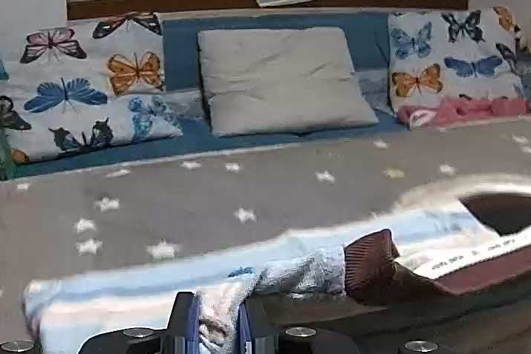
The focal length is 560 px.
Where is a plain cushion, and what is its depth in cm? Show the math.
Pixel: (266, 79)
Endpoints: (203, 84), (355, 75)
Size in pixels = √((355 − 203)² + (84 − 75)²) = 152 px
Actual size ≈ 58.1 cm
Distance = focal length × actual size ÷ size in pixels = 560 × 58.1 ÷ 152 = 214.1 cm
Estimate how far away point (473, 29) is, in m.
2.175
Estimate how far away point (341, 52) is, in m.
2.096
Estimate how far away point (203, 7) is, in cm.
225.9
